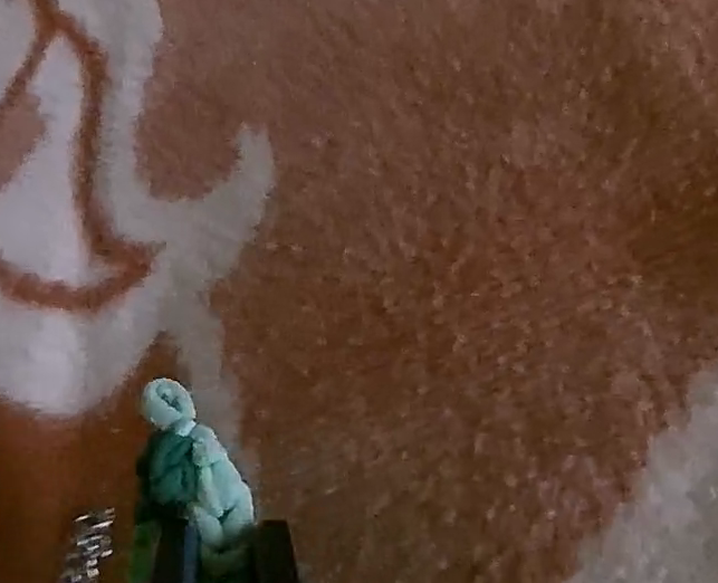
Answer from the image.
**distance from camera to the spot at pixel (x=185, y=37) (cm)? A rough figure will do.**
I'd estimate 30 cm.

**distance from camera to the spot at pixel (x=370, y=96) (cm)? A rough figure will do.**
I'd estimate 23 cm.

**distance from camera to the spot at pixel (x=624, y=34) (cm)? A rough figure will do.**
I'd estimate 20 cm.

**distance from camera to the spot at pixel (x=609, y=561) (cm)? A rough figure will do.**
I'd estimate 13 cm.

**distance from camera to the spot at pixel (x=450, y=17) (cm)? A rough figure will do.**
I'd estimate 23 cm.

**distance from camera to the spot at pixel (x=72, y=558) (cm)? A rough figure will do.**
I'd estimate 19 cm.

